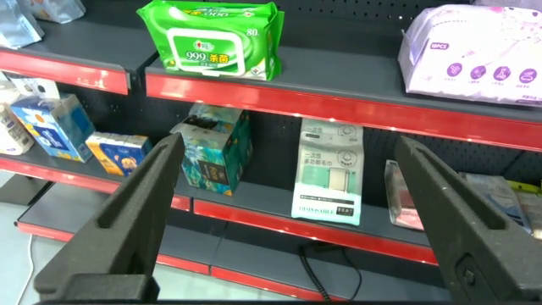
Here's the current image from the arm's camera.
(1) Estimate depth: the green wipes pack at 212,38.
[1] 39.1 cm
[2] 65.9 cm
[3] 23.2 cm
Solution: [1]
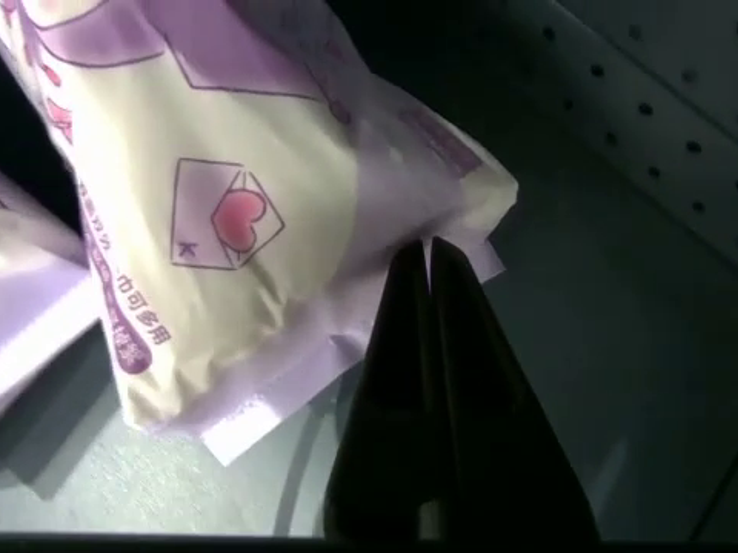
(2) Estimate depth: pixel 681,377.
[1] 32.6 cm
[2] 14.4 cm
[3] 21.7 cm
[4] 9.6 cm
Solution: [3]
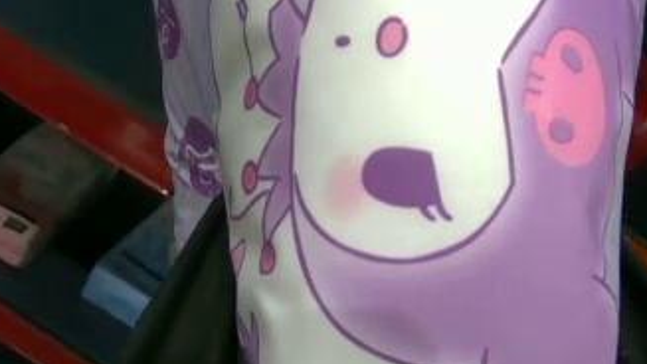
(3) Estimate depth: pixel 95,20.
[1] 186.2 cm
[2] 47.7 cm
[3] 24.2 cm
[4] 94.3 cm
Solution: [2]
